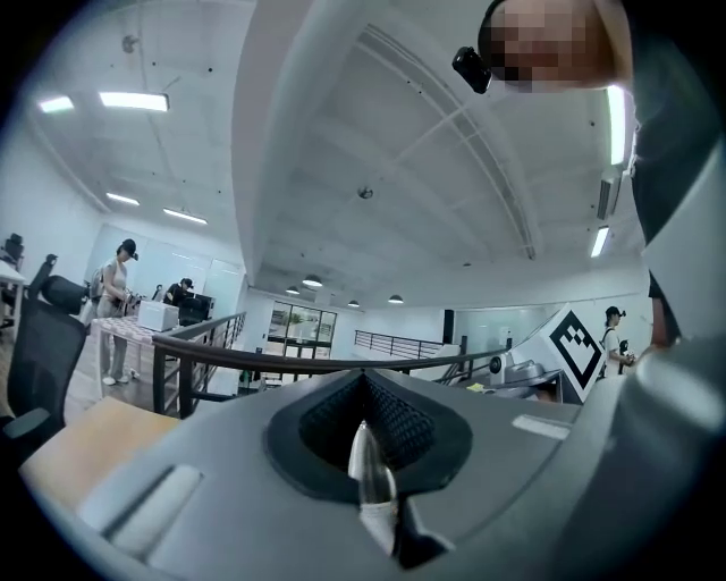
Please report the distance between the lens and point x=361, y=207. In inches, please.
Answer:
131in
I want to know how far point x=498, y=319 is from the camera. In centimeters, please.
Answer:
507cm
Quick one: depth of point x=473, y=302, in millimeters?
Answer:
4747mm
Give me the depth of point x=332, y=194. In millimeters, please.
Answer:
3077mm
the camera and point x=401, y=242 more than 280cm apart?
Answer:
Yep
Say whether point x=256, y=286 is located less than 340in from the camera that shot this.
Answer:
Yep
